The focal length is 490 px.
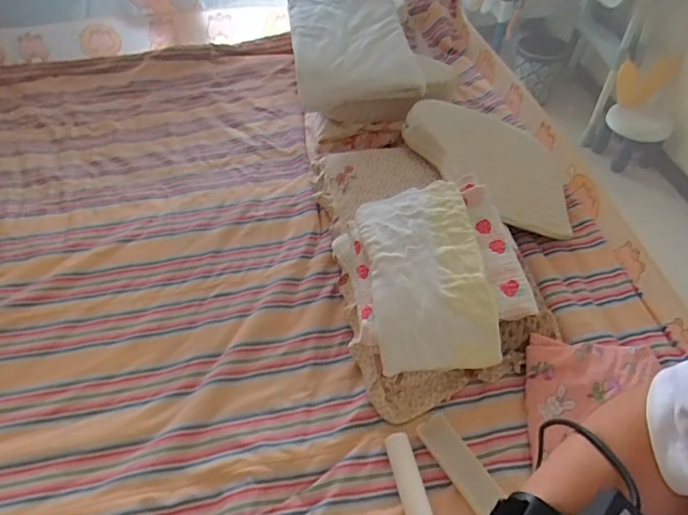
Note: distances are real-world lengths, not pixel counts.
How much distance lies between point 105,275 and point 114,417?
0.360 metres

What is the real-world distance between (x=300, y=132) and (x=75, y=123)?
741 millimetres

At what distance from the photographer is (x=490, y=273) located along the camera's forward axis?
961 mm

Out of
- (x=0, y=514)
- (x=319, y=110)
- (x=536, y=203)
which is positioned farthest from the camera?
(x=319, y=110)

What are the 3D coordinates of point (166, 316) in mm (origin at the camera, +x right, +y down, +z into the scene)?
(-393, 132, 1092)

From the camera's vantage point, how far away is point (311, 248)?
3.912 feet

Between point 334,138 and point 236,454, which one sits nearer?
point 236,454

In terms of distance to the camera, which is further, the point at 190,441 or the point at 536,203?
the point at 536,203

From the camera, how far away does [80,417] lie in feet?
3.109

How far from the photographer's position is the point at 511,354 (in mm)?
970

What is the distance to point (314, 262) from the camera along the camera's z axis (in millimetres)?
1165

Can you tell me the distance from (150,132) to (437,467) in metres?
1.274

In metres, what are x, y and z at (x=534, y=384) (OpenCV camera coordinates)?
(0.353, 0.235, 0.915)

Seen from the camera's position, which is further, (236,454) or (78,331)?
(78,331)

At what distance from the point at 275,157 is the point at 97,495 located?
36.84 inches

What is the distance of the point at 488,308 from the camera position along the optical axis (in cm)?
91.7

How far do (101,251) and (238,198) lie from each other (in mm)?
358

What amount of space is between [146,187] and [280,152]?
1.260 ft

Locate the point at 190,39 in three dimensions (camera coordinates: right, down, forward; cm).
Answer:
(-53.6, -76.3, 171.9)

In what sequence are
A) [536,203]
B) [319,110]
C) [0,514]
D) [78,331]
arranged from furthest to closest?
[319,110]
[536,203]
[78,331]
[0,514]

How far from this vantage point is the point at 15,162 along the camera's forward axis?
1449 mm

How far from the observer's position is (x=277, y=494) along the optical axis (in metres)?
0.833

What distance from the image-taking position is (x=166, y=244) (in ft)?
4.025
